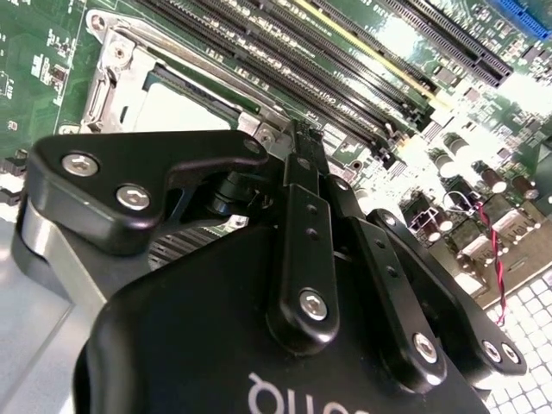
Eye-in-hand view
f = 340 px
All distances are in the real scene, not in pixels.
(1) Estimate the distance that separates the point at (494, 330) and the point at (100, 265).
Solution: 10.6 cm
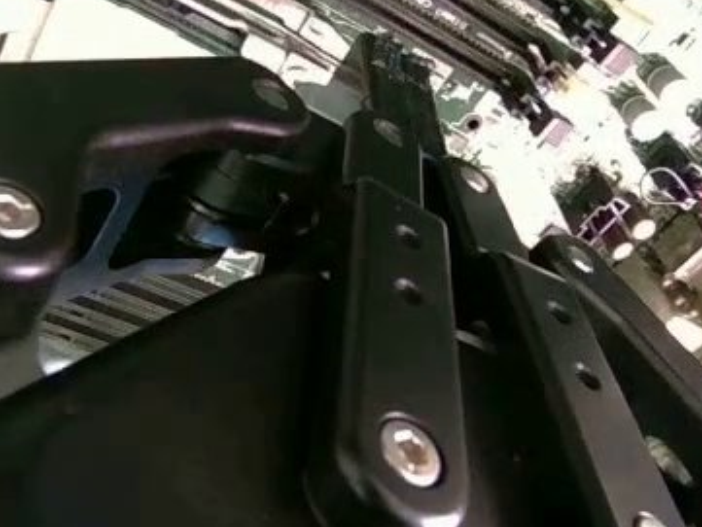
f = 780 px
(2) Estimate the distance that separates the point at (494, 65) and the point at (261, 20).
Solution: 5.4 cm
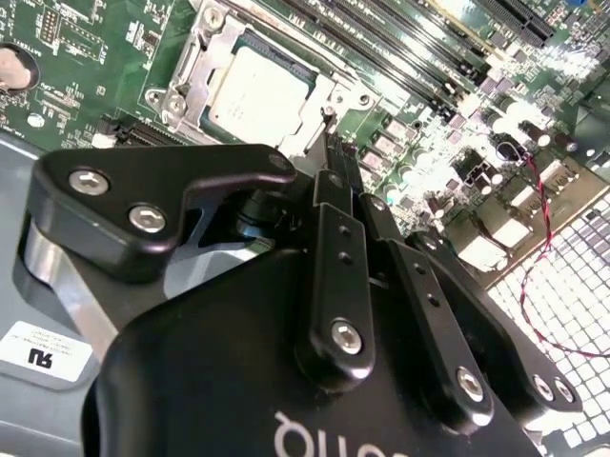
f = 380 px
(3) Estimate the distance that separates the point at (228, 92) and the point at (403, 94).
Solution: 9.0 cm
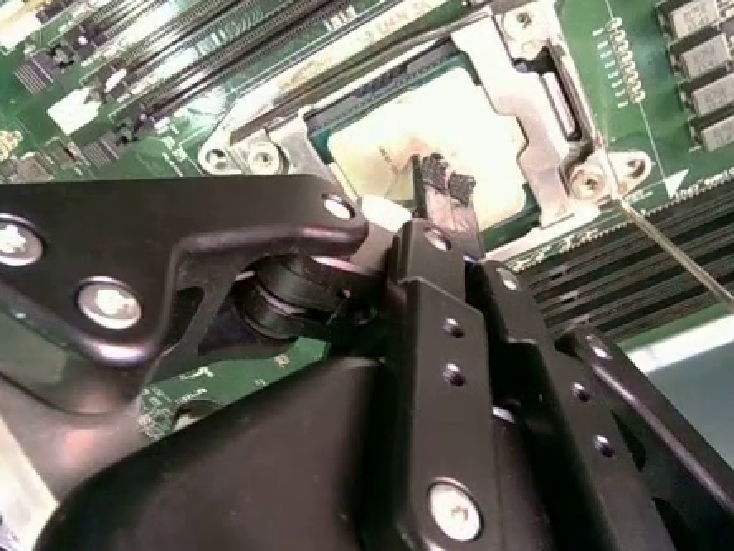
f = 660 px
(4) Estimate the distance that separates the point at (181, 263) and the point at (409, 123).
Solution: 8.8 cm
